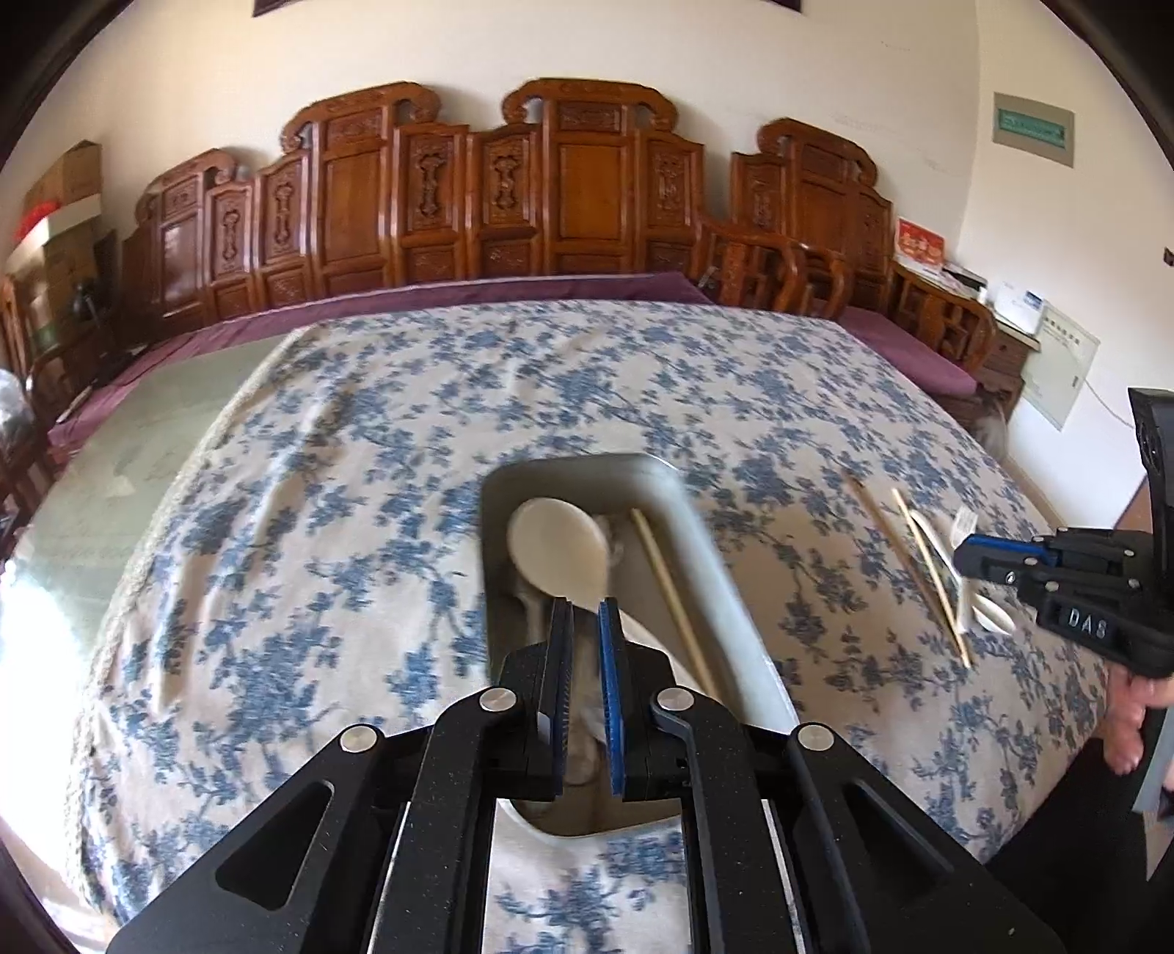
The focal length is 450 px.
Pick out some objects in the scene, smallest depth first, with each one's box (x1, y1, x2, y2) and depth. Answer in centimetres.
1. white spoon: [507, 498, 701, 692]; 24.7 cm
2. wooden chopstick: [630, 509, 721, 701]; 25.7 cm
3. gray metal tray: [480, 454, 799, 732]; 29.4 cm
4. purple seat cushion: [839, 306, 977, 397]; 89.3 cm
5. carved wooden sofa: [114, 79, 851, 355]; 97.0 cm
6. carved wooden armchair: [689, 217, 852, 317]; 97.4 cm
7. purple seat cushion: [49, 272, 711, 456]; 101.1 cm
8. carved wooden sofa: [730, 118, 995, 416]; 110.6 cm
9. carved wooden armchair: [883, 261, 996, 374]; 125.0 cm

